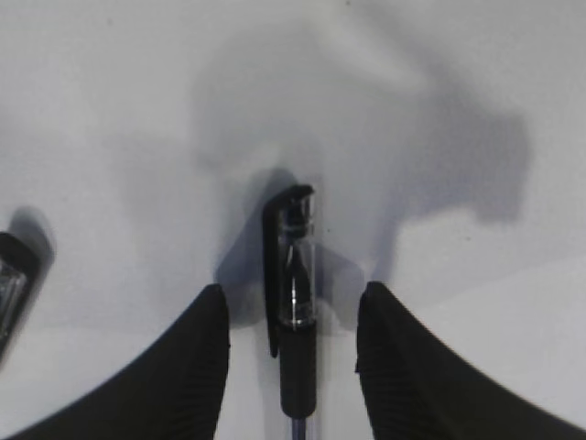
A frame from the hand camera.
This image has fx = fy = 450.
How far must I translate sideways so my jaws align with the gel pen seen at (295, 303)? right by 0.1 centimetres
Find the distance between the gel pen seen at (295, 303) and the camera. 11.5 centimetres
